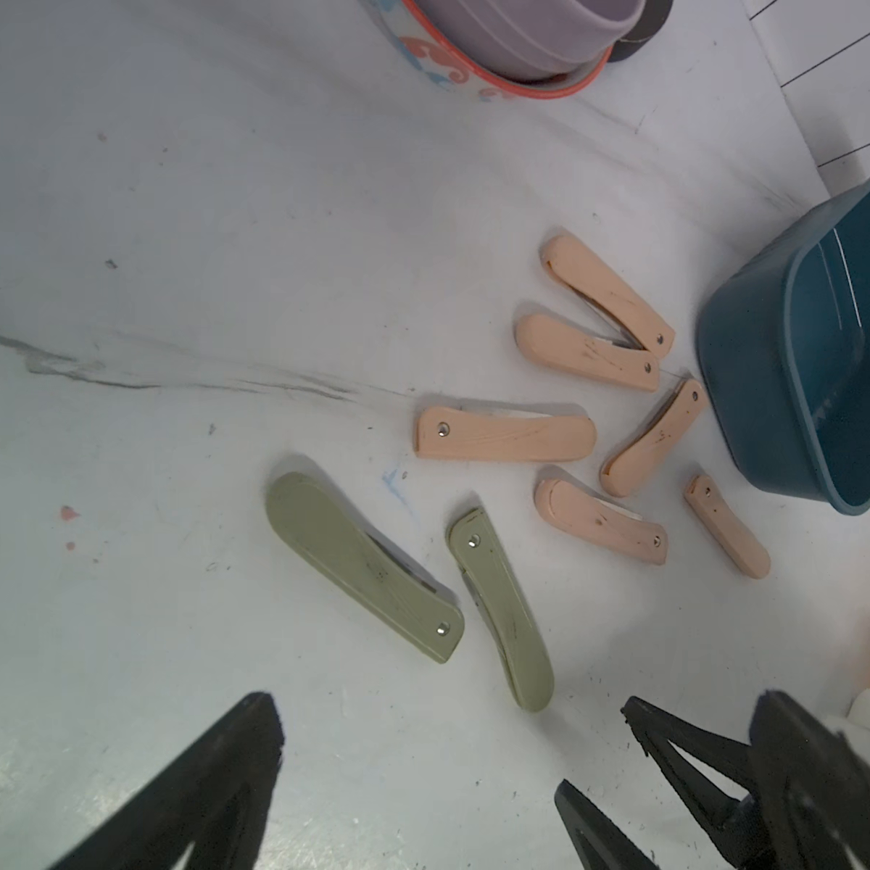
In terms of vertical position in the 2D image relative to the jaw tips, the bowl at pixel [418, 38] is further up.
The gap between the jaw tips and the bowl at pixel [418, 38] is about 198 mm.
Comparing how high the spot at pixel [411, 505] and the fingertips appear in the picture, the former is higher.
